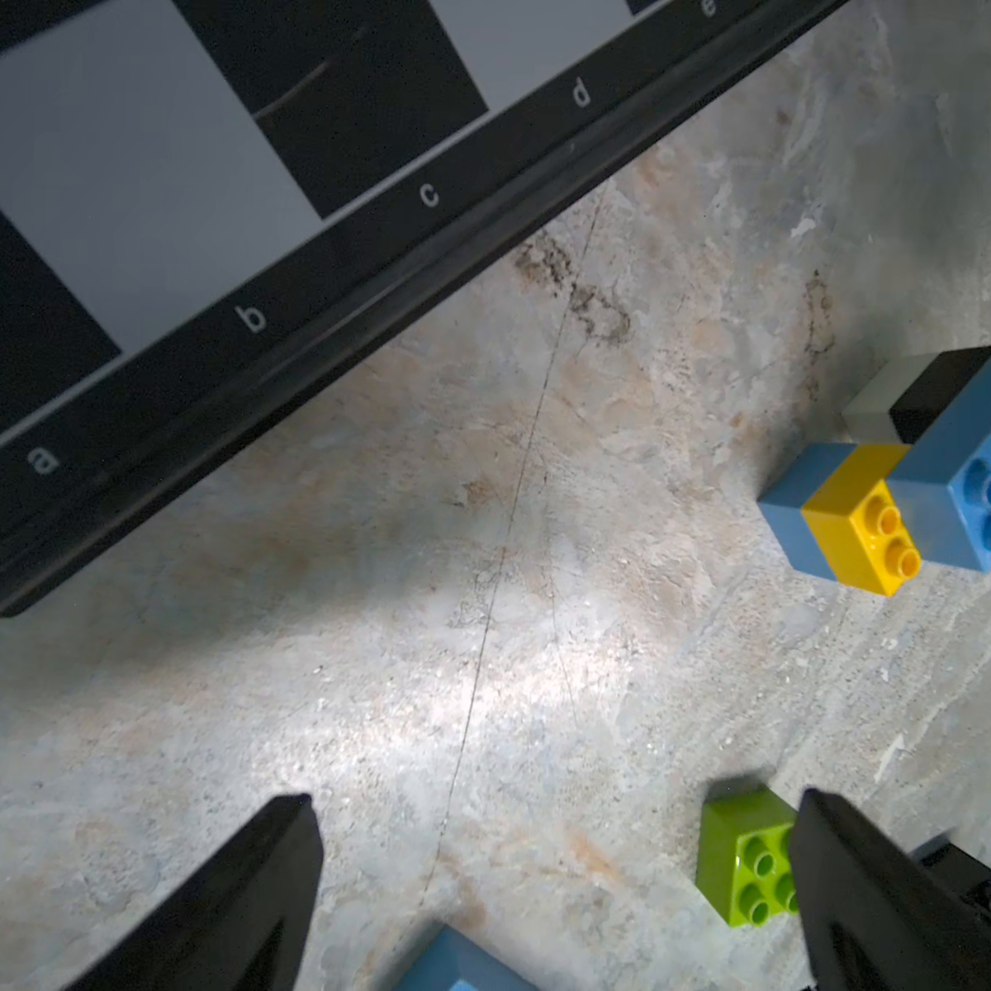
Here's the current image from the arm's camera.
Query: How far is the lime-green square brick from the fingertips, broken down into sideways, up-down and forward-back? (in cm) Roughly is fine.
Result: To get to the lime-green square brick: 7 cm right, 9 cm down and 6 cm forward.
